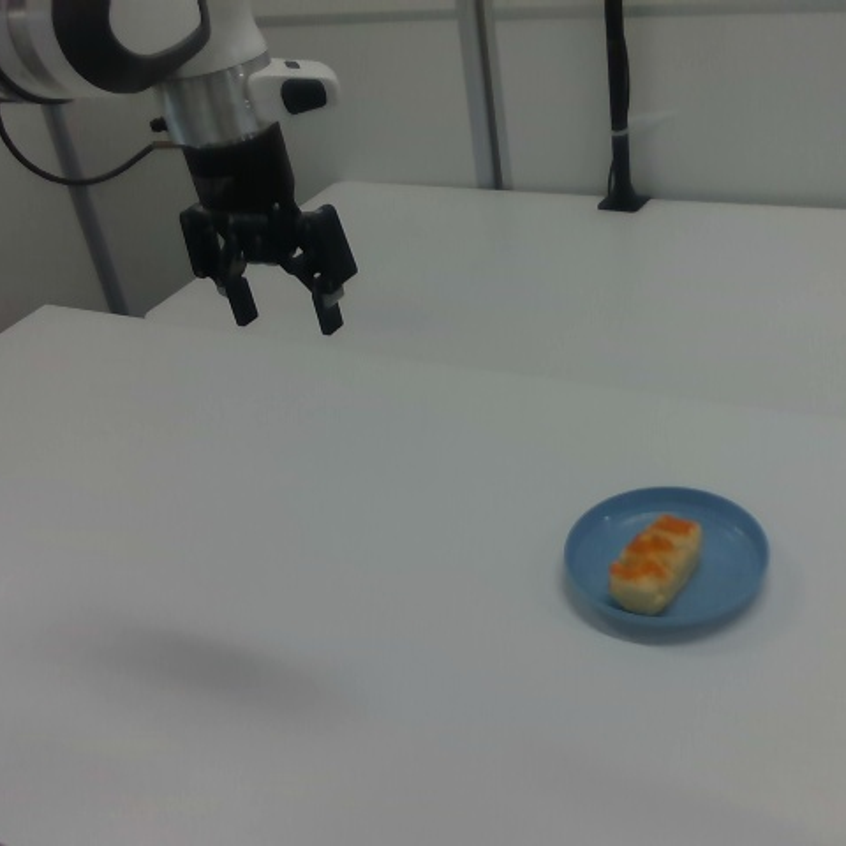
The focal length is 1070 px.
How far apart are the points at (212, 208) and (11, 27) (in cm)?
18.9
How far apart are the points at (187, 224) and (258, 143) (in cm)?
11.6
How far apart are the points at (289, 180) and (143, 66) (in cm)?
16.3
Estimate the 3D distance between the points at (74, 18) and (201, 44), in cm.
9.9
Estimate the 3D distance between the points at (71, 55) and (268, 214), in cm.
19.9
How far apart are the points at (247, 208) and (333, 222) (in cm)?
6.5
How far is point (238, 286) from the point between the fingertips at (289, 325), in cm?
5.5
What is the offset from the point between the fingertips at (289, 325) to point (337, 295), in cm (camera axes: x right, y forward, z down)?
4.5, -4.0, -2.0
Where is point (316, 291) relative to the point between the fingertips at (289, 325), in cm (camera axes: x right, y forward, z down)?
3.0, -5.5, -2.1
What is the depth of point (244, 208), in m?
0.802
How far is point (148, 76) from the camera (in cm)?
69.1
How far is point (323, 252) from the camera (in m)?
0.813
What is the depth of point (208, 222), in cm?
86.7
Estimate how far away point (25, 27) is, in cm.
66.0
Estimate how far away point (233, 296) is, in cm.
89.4
